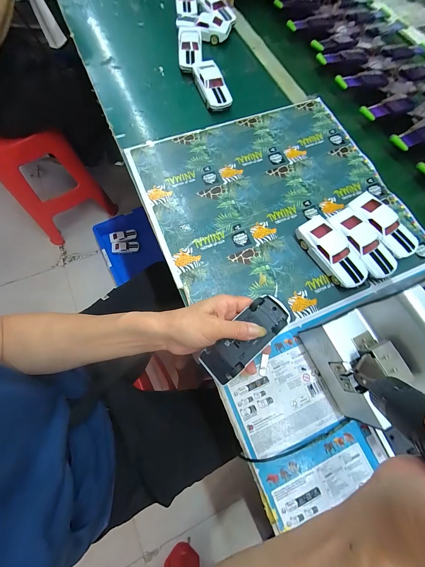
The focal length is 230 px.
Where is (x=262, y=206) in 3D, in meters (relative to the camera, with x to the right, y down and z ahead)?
(0.092, -0.142, 0.426)

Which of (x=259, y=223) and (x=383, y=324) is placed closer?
(x=383, y=324)

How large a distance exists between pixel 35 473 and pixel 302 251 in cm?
46.3

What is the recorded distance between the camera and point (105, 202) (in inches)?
48.58

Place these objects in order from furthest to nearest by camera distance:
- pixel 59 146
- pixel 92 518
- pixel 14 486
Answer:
pixel 59 146 > pixel 92 518 > pixel 14 486

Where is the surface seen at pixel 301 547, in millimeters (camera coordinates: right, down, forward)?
(64, 192, 167)

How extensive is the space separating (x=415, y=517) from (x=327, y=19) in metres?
0.965

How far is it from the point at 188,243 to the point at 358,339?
282 mm

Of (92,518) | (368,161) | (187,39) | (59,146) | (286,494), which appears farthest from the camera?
(59,146)

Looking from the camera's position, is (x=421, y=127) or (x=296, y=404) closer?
(x=296, y=404)

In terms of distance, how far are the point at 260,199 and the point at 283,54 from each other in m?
0.546

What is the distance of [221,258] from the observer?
0.390 metres

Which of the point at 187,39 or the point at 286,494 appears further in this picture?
the point at 187,39

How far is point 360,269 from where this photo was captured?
14.64 inches

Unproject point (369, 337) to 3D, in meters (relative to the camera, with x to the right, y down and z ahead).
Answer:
(0.188, 0.065, 0.276)

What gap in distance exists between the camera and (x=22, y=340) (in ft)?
0.972

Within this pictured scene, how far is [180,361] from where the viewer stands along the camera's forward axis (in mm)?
824

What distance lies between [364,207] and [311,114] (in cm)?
26.5

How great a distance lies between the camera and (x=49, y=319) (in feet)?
1.054

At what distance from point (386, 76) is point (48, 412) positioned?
0.922m

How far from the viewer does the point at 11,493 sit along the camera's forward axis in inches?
8.73

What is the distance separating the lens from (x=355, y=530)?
5.42 inches

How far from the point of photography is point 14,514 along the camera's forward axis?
213 millimetres
